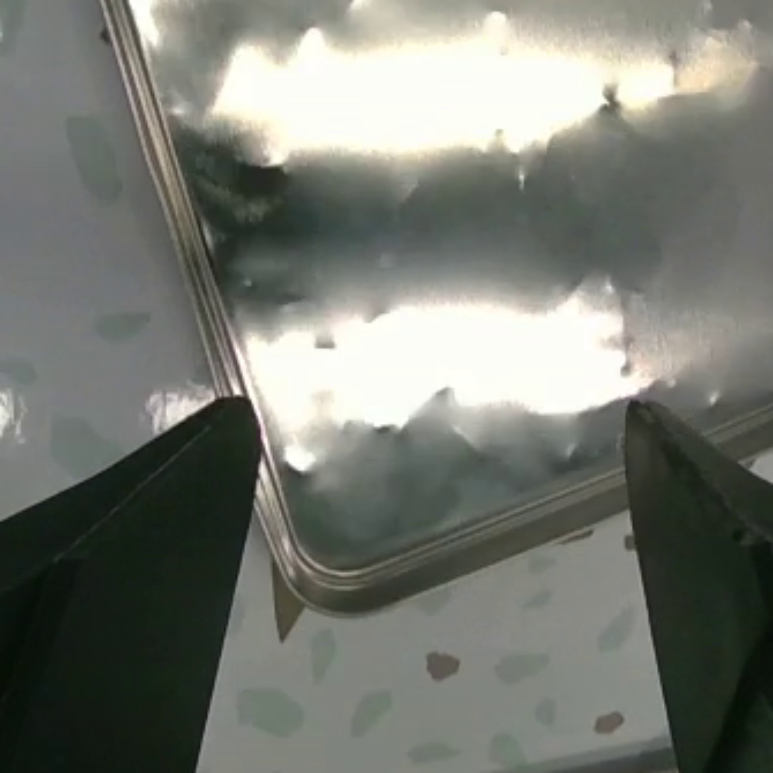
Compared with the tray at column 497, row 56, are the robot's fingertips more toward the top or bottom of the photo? bottom
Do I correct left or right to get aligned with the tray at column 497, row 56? right
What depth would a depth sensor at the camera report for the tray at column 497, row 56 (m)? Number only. 0.214
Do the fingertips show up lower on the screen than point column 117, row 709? no
